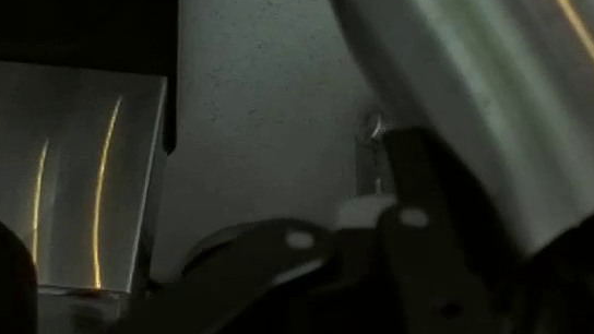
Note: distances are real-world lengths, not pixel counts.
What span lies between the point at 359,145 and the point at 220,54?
12.9cm

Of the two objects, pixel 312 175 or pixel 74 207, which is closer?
pixel 74 207

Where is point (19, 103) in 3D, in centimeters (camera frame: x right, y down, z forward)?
(-16.5, -3.8, 47.3)

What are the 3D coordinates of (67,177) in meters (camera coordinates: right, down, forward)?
(-0.131, 0.005, 0.457)

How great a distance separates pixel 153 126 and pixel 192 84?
8.5cm

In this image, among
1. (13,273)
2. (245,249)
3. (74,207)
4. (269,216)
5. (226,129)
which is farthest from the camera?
(269,216)

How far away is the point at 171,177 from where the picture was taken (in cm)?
64.3

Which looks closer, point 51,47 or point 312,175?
point 51,47

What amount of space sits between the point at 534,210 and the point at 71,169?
37.0cm

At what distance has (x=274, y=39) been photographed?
1.717ft

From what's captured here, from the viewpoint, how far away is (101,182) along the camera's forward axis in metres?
0.458

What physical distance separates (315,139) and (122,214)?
19.5cm

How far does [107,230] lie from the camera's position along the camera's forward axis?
445 mm

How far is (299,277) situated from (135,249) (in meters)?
0.343

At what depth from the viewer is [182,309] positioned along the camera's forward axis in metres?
0.106

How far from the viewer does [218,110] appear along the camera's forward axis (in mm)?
581

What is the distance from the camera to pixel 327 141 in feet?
1.989

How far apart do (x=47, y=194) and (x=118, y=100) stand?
7.3cm

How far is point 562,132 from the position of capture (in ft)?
0.421

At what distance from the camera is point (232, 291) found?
0.110 m

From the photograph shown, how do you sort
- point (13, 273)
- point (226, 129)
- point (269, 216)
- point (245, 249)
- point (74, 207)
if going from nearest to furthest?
point (245, 249) → point (13, 273) → point (74, 207) → point (226, 129) → point (269, 216)

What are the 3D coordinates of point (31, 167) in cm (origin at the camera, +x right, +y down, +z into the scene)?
(-15.1, 0.0, 45.5)
